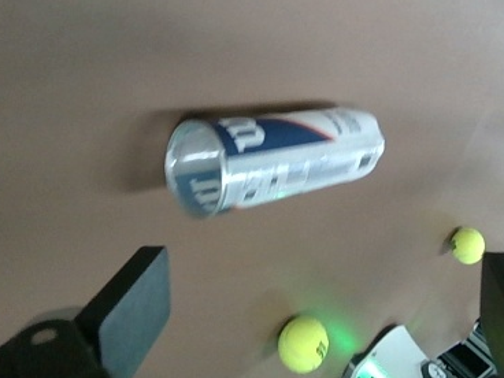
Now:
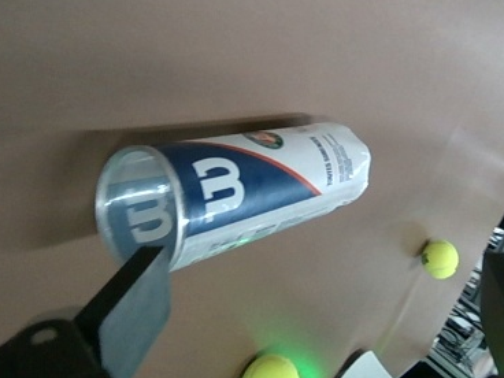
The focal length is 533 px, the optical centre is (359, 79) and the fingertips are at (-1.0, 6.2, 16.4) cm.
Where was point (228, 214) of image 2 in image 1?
[262, 185]
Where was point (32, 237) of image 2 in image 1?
[119, 182]
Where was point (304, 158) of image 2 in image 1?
[325, 140]
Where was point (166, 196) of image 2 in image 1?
[215, 165]
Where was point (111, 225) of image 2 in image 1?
[177, 182]
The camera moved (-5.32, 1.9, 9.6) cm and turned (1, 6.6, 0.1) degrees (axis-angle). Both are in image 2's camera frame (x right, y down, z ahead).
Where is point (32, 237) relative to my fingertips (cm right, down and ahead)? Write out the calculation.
In image 1: (119, 182)
Lens distortion: too large to triangulate
Depth by eye ≈ 29.4 cm
Right of the camera ≈ -18.3 cm
Down from the camera ≈ 8.8 cm
From the fingertips = (right, down, depth) − fingertips = (-18.3, 8.8, 29.4) − (-1.0, 6.2, 16.4) = (-17.3, 2.6, 13.0) cm
Between the fingers? no
